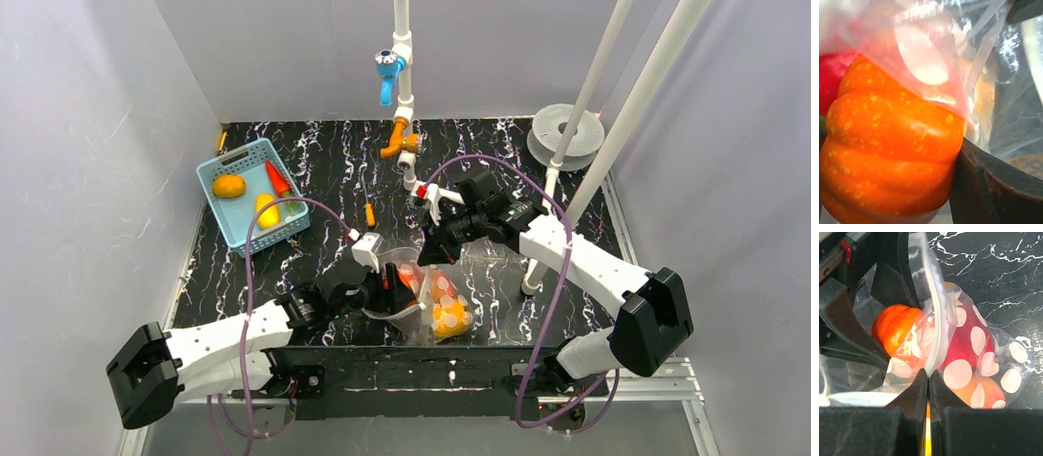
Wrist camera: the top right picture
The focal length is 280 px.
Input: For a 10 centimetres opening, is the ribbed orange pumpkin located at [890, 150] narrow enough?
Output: Yep.
